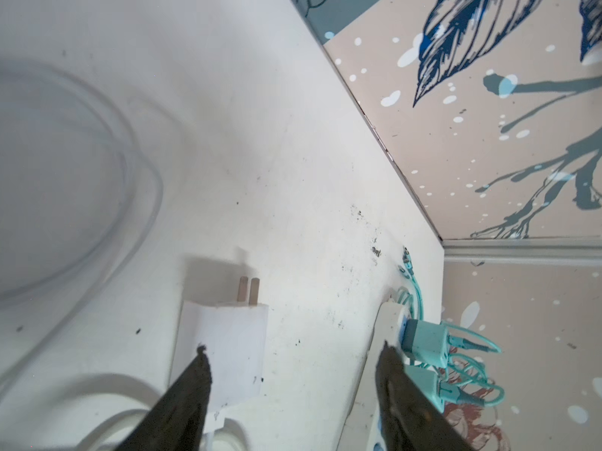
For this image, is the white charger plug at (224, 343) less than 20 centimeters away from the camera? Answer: Yes
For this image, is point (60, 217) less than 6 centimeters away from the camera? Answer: No
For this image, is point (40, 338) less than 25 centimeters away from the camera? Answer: Yes
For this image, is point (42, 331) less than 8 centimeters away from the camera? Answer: No
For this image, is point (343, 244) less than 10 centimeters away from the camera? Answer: No
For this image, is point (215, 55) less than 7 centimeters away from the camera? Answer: No
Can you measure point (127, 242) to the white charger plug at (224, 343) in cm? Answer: 7.3
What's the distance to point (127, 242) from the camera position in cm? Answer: 13.0
